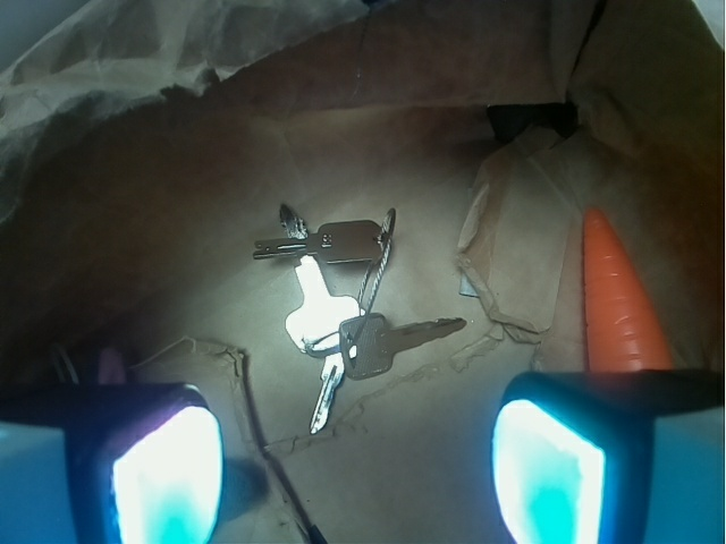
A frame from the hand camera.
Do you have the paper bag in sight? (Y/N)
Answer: Y.
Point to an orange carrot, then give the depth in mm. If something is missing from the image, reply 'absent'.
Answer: x=618, y=300, 126mm
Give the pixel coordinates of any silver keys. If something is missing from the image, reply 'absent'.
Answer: x=340, y=300
